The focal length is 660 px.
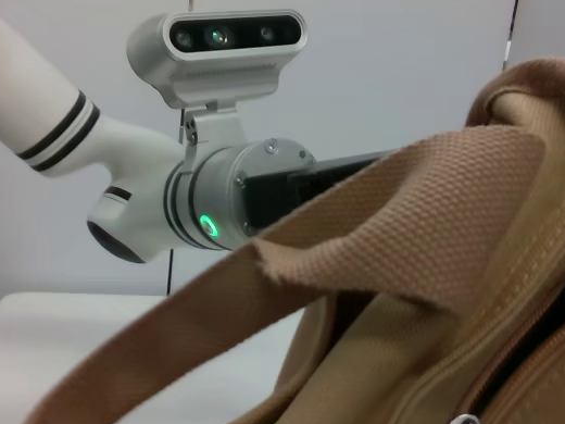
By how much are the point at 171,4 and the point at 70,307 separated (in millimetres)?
361

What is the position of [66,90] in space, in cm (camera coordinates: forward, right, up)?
(42.0, -13.5, 7.6)

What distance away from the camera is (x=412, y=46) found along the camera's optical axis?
2.687 feet

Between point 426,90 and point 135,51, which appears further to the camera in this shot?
point 426,90

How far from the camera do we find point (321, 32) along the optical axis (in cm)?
79.6

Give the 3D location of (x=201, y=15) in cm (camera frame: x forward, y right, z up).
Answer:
(28.3, -3.4, 8.3)

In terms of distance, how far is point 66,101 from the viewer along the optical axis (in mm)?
417

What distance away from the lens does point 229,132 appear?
31.8 cm

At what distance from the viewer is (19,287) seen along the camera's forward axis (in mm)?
781

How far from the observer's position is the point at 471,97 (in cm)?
84.9

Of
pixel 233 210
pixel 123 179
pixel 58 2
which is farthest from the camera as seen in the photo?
pixel 58 2

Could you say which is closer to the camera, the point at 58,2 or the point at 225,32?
the point at 225,32

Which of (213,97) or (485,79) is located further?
(485,79)

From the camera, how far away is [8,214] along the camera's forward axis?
75.9cm

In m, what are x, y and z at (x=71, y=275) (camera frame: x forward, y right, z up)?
(0.788, -0.249, -0.075)

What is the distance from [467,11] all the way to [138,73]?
0.625 meters

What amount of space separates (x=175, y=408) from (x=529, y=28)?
2.010 feet

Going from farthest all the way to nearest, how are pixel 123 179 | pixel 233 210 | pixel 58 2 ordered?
pixel 58 2, pixel 123 179, pixel 233 210

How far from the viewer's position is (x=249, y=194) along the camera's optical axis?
0.255 meters

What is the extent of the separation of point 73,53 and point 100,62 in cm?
3.0

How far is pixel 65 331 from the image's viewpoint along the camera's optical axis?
693mm

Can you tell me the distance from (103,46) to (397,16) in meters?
0.349

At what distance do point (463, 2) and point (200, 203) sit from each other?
2.093 feet
